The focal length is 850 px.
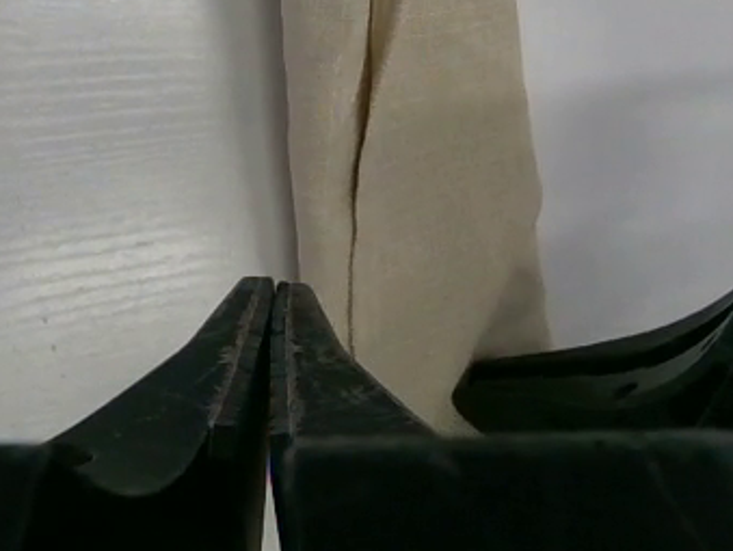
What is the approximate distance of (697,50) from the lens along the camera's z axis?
14.68 inches

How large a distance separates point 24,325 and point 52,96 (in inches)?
2.45

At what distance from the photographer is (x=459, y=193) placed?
287 mm

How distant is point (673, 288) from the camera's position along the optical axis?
0.407m

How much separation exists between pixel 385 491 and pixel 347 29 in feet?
0.691

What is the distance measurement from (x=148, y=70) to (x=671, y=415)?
178mm

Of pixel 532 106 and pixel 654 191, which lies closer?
pixel 532 106

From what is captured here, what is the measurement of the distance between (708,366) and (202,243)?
0.145 meters

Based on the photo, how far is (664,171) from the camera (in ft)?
1.245

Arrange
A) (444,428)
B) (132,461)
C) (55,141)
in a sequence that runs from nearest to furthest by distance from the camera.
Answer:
(132,461)
(55,141)
(444,428)

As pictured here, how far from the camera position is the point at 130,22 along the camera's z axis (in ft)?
0.719

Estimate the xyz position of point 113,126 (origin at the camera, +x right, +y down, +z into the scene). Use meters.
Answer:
(-0.069, -0.041, 0.224)

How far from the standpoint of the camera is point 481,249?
302 millimetres

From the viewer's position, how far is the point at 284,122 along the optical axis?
0.841 ft

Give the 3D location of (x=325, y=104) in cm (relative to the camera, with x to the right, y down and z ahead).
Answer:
(-1.2, -4.9, 23.8)

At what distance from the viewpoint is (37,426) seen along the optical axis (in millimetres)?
234

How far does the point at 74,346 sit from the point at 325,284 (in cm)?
7.7

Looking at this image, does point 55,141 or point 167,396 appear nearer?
point 167,396

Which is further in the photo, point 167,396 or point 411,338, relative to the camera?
point 411,338

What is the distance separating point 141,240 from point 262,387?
0.146m

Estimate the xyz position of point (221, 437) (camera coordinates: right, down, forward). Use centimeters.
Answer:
(-1.4, 1.5, 8.1)

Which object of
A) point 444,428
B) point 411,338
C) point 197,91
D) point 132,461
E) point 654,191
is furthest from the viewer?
point 654,191

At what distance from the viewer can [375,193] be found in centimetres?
26.2
